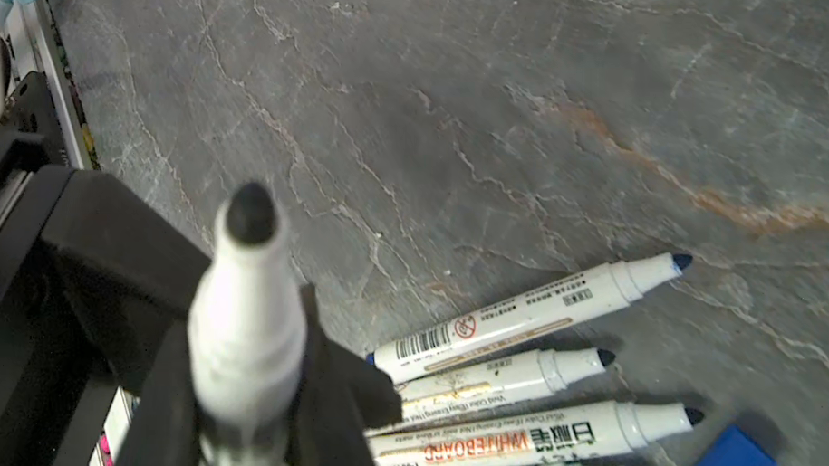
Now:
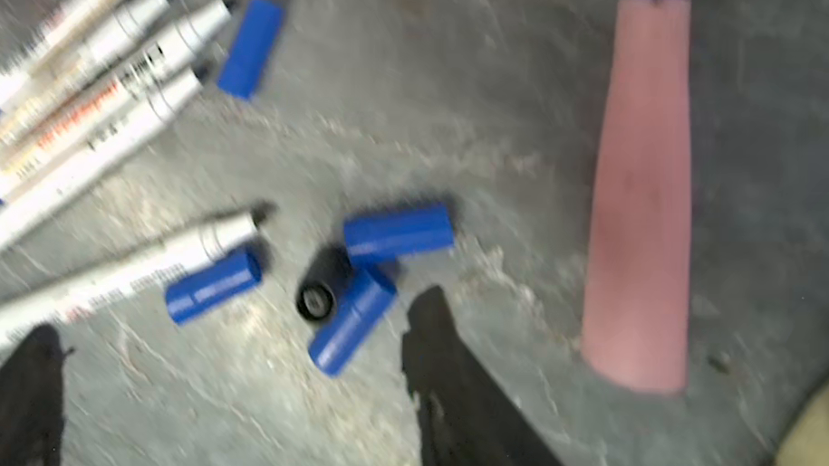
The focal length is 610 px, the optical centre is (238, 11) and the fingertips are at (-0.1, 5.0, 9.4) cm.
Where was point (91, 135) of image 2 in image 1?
out of view
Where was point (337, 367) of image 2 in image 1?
out of view
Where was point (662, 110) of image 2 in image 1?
out of view
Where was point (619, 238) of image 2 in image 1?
out of view
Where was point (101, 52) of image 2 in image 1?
[513, 389]
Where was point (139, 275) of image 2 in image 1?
out of view
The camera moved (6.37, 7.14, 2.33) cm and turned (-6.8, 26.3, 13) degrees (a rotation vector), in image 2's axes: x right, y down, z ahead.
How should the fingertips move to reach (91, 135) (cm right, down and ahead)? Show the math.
Match in image 1: out of view, so can't triangulate
Estimated depth ≈ 23.4 cm
Right of the camera ≈ -5.7 cm
Down from the camera ≈ 4.5 cm
From the fingertips = (right, down, depth) − fingertips = (-5.7, 4.5, 23.4) − (-0.1, 5.0, 9.4) = (-5.6, -0.5, 14.0) cm
Between the fingers? no
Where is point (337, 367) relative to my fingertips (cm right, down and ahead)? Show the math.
Match in image 1: out of view, so can't triangulate
Estimated depth ≈ 20.0 cm
Right of the camera ≈ 3.2 cm
Down from the camera ≈ 11.0 cm
From the fingertips = (right, down, depth) − fingertips = (3.2, 11.0, 20.0) − (-0.1, 5.0, 9.4) = (3.3, 6.0, 10.6) cm
Between the fingers? no
